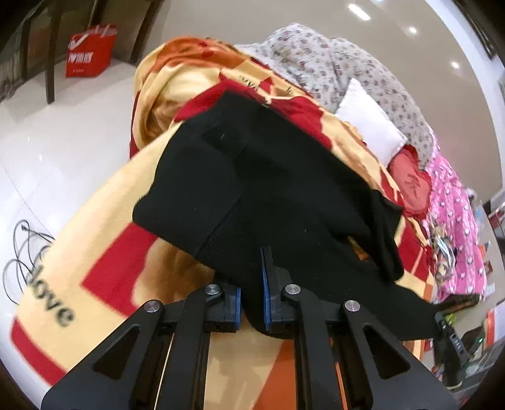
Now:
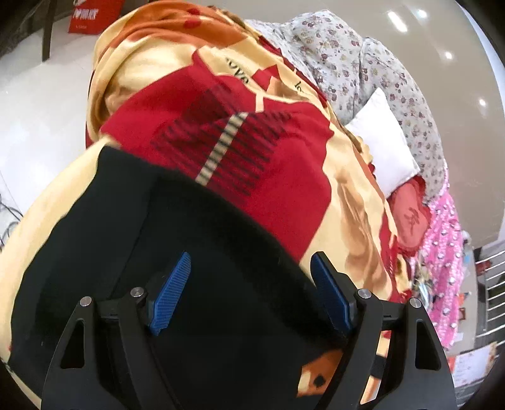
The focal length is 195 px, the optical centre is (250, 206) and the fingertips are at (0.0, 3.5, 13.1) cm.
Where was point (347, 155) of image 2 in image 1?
[338, 127]
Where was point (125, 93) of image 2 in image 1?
[172, 105]
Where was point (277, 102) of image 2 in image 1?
[281, 100]
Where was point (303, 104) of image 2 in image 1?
[298, 98]
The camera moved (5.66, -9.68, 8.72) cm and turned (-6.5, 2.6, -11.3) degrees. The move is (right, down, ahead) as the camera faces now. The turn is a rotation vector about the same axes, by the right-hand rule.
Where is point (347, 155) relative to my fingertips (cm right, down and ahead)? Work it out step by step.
Same point in image 1: (338, 127)
Lens distortion: too large to triangulate
Depth by eye ≈ 28.9 cm
Right of the camera ≈ 16.4 cm
Down from the camera ≈ -8.6 cm
From the fingertips = (right, down, depth) - fingertips = (16.4, -8.6, 28.9) - (0.0, 3.5, 13.1) = (16.4, -12.1, 15.8) cm
Would closing now pinch that exact spot? no
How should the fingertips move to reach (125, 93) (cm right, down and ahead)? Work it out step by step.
Same point in image 1: (172, 105)
Lens distortion: too large to triangulate
Depth by eye ≈ 19.6 cm
Right of the camera ≈ -17.4 cm
Down from the camera ≈ -15.7 cm
From the fingertips = (right, down, depth) - fingertips = (-17.4, -15.7, 19.6) - (0.0, 3.5, 13.1) = (-17.4, -19.2, 6.5) cm
Would closing now pinch that exact spot? no
